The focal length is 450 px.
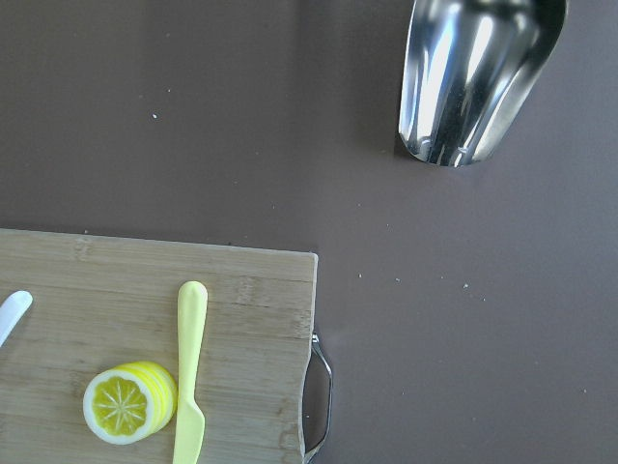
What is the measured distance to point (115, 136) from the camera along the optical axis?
1.176ft

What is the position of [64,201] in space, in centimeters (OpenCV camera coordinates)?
(-20.2, -2.4, 36.6)

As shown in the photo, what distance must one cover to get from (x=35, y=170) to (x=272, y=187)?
198 mm

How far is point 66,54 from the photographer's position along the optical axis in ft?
1.173

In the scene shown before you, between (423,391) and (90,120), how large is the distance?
341 millimetres

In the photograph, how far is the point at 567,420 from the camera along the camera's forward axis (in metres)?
0.339

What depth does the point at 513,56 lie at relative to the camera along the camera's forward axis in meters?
0.303

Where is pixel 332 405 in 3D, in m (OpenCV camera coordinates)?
(0.018, 0.139, 0.355)

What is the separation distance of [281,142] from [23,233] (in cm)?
21.8

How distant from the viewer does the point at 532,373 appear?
33.9cm

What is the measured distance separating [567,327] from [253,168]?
0.875 feet

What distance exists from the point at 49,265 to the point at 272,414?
21.2cm

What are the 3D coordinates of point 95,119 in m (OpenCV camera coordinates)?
(-0.173, -0.089, 0.359)

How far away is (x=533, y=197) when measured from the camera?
331 millimetres

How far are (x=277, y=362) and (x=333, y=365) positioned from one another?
0.045 m

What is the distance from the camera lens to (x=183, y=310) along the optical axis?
0.338 meters

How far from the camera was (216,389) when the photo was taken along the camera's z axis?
0.349 m

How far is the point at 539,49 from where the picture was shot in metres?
0.301
